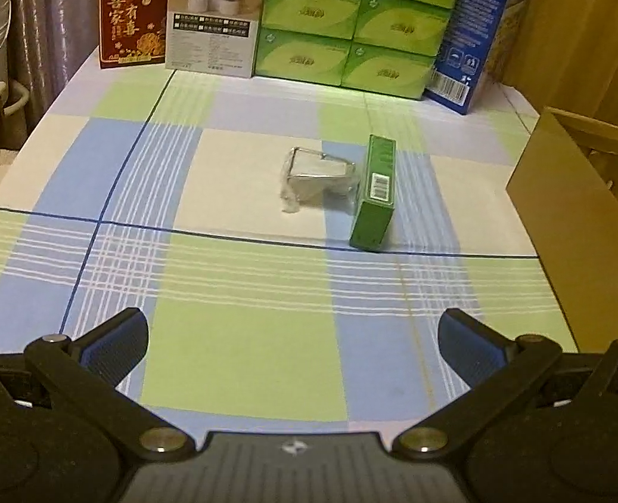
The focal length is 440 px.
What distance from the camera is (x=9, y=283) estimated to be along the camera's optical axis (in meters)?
0.314

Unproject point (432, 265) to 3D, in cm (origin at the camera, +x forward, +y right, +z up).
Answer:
(42.4, 12.1, -1.5)

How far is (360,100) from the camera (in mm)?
617

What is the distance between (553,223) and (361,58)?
0.352 metres

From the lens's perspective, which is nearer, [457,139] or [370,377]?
[370,377]

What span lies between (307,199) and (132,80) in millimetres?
316

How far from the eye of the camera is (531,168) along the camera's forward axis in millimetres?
475

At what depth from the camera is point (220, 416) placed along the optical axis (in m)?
0.288

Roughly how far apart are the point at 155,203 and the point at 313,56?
1.080 ft

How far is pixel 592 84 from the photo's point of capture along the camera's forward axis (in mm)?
790

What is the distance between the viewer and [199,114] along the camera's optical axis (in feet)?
1.705

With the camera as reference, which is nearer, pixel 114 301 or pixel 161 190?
pixel 114 301

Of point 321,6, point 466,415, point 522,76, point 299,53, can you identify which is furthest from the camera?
point 522,76

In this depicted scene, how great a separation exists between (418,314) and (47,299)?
0.314m

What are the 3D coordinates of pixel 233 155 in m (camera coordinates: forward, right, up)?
(0.481, -0.084, 0.106)

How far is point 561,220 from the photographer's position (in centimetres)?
41.7

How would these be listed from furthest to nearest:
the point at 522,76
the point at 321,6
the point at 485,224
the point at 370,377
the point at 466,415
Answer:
the point at 522,76, the point at 321,6, the point at 485,224, the point at 370,377, the point at 466,415

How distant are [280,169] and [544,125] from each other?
0.307 m

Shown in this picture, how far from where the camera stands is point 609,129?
45.7 cm

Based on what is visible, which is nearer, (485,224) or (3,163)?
(485,224)

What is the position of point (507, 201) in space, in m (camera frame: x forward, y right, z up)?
(0.517, 0.249, 0.058)

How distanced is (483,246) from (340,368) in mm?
224

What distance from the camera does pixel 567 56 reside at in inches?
28.89
